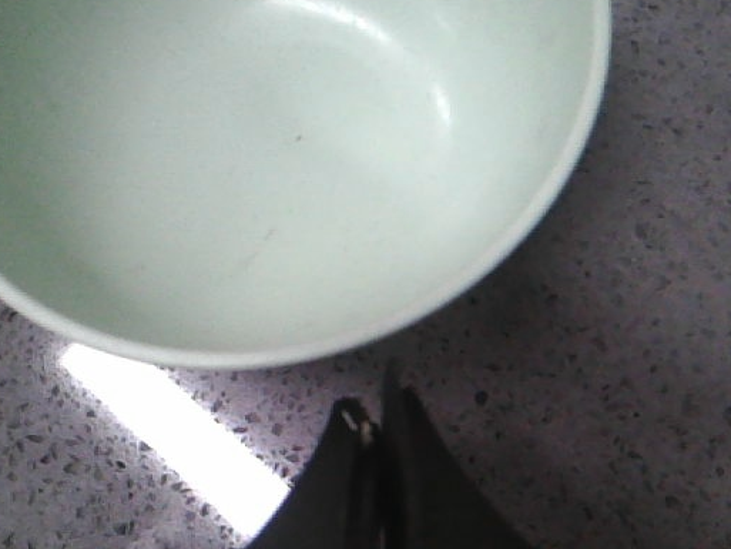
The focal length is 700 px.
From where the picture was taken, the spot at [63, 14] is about 15.7 centimeters away.
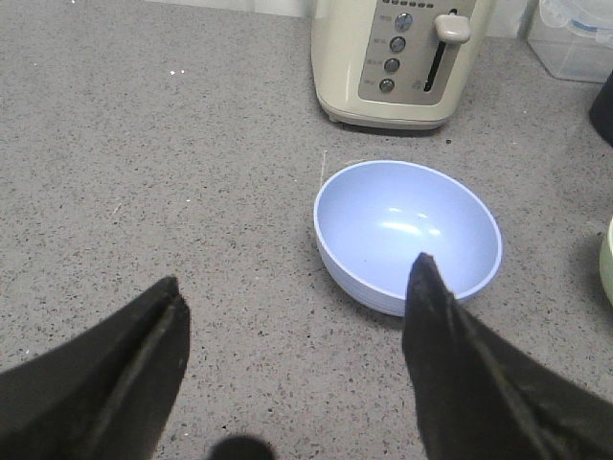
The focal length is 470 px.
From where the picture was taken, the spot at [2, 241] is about 35.5 centimeters away.
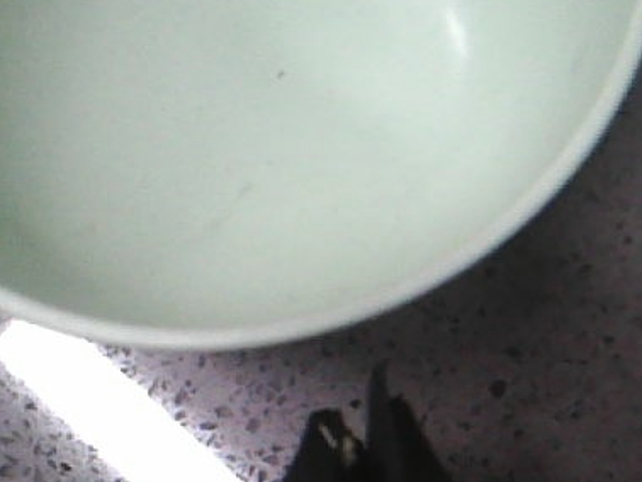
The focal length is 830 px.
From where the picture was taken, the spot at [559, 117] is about 13.0 centimeters away.
